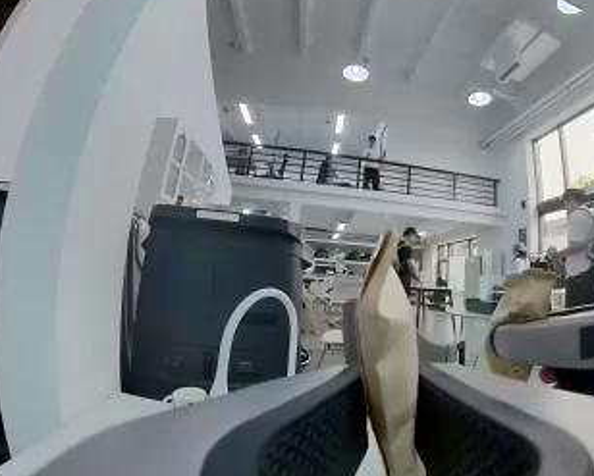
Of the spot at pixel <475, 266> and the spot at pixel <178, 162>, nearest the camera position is the spot at pixel <178, 162>.
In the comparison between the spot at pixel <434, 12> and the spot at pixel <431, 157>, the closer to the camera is the spot at pixel <434, 12>.
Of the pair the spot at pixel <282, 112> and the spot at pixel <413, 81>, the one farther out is the spot at pixel <282, 112>.
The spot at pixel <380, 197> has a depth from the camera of 6.10 m.
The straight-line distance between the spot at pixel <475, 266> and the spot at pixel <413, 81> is 4.54 m.
